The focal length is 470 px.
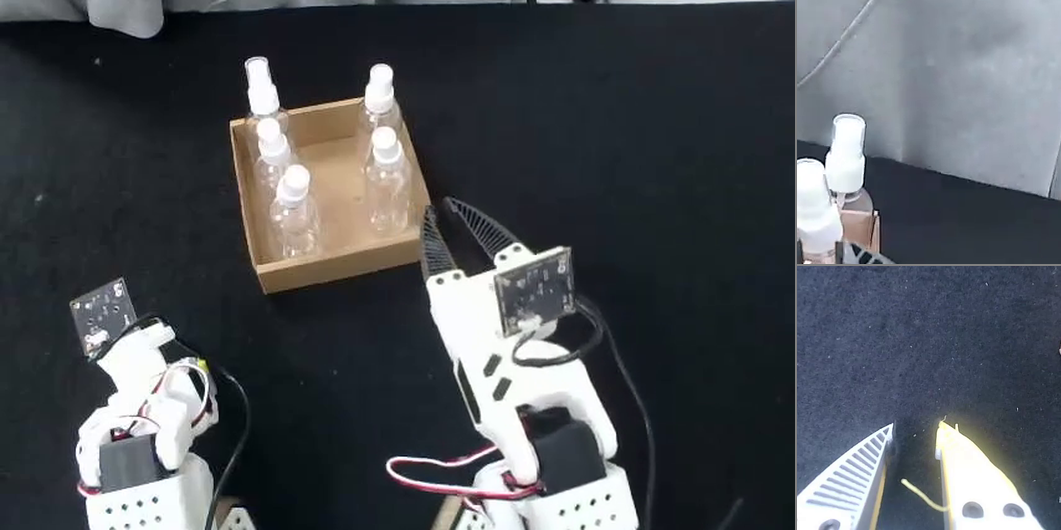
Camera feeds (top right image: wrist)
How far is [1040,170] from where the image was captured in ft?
1.709

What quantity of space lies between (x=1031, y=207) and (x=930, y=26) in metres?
0.194

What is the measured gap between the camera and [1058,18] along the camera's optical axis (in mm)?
489

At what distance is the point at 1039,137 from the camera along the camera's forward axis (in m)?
0.518

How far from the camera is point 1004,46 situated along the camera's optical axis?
1.613 feet

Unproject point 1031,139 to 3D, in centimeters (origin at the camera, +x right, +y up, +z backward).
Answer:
(10.4, -0.8, -51.7)

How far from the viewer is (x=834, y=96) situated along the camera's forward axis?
491mm

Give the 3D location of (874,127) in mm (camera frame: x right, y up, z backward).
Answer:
(-57, 5, -501)

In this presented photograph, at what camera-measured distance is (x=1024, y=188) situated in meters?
0.510

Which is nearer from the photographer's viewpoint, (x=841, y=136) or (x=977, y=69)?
(x=841, y=136)

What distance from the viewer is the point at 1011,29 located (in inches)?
19.18

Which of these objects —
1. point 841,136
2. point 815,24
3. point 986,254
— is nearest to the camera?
point 841,136

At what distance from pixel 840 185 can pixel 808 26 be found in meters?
0.228

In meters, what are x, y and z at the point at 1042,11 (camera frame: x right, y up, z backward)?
(0.105, 0.114, -0.486)

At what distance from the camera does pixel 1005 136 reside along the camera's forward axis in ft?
1.689

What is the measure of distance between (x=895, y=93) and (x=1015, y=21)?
132 mm

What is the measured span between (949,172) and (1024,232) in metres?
0.112

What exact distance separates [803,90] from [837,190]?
0.793 ft

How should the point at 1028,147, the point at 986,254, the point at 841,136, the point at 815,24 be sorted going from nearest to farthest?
the point at 841,136 < the point at 986,254 < the point at 815,24 < the point at 1028,147

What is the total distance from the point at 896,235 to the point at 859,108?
0.536 ft

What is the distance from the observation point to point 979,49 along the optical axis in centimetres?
48.8

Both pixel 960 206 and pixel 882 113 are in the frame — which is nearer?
pixel 960 206

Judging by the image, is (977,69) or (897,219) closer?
(897,219)
